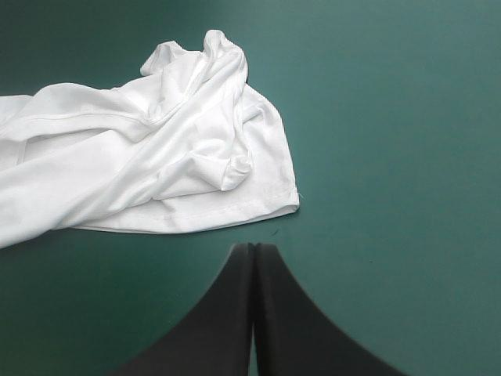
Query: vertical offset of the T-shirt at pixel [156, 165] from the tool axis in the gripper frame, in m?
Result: It's 0.063 m down.
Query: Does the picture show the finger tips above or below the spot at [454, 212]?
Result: In the picture, the finger tips are below the spot at [454, 212].
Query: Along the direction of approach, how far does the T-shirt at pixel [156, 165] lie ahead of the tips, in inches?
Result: 10.6 in in the pointing direction.
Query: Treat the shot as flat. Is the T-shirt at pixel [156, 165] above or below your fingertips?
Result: In the shot, the T-shirt at pixel [156, 165] is above the fingertips.
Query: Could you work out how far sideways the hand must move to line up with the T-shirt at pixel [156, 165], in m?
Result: Maybe 0.098 m left.
